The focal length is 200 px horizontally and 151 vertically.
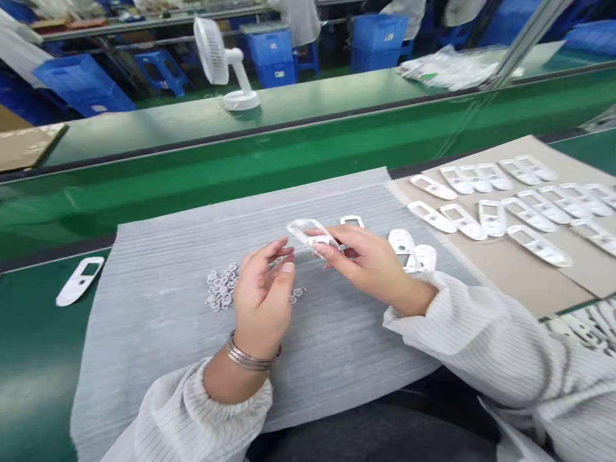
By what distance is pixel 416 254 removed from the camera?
0.30 m

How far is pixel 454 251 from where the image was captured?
306mm

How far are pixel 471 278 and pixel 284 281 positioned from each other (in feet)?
0.90

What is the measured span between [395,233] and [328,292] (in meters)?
0.17

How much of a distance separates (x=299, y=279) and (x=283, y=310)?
0.390 feet

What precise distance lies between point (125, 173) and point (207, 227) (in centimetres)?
37.5

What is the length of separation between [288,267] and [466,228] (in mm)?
312

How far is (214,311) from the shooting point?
0.29 m

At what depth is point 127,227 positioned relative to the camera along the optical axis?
363mm

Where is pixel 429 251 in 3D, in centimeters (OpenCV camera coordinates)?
(19.1, 4.2, 30.6)

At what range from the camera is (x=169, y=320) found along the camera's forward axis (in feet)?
0.93

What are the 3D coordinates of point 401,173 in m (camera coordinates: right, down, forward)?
(0.194, -0.158, 0.405)

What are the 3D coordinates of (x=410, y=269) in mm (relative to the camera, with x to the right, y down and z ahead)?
(150, 74, 289)

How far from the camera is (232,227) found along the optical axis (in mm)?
362

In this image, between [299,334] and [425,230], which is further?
[425,230]

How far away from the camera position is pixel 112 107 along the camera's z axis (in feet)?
7.68

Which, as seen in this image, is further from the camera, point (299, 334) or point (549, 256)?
point (549, 256)

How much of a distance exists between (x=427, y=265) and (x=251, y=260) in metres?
0.26

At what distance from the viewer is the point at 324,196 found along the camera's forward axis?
392mm

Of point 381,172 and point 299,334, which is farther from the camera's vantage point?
point 381,172

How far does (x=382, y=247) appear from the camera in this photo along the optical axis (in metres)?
0.19
